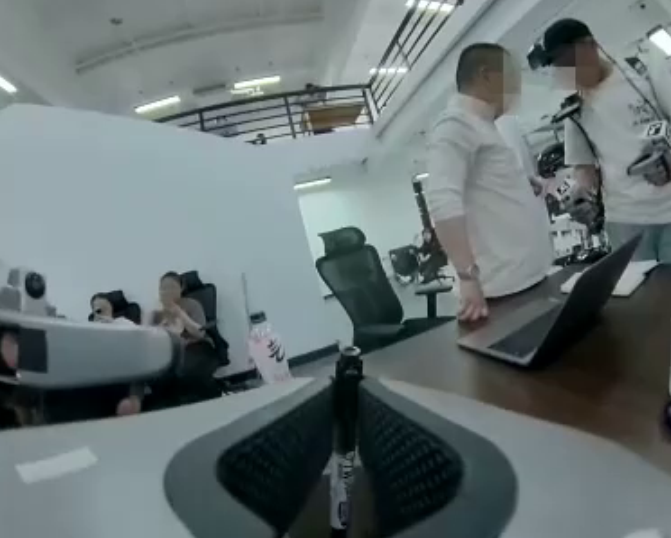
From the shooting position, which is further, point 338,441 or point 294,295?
point 294,295

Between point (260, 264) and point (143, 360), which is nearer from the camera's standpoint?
point (143, 360)

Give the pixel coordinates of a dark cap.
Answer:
[565,35]

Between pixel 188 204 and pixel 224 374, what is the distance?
1555mm

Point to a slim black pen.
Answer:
(345, 482)

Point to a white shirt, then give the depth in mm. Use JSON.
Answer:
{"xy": [489, 179], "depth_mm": 801}

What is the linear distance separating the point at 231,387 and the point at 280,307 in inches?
32.66

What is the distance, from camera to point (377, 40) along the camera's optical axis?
4133 millimetres

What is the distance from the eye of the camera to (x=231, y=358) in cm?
240.6

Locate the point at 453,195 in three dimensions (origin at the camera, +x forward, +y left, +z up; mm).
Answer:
(764, -359, 220)

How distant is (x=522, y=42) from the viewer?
1.607m

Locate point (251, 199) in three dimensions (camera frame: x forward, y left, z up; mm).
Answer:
(2480, 797, 645)

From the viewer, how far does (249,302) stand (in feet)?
8.125

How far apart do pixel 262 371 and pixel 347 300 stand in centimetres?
103.5

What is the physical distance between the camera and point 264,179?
8.251 ft

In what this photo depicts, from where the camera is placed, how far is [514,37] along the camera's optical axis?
59.69 inches

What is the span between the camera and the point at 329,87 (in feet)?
12.778

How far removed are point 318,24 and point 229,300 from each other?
566.7 centimetres

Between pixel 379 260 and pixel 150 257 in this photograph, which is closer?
pixel 379 260

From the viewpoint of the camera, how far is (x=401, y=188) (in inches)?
192.99
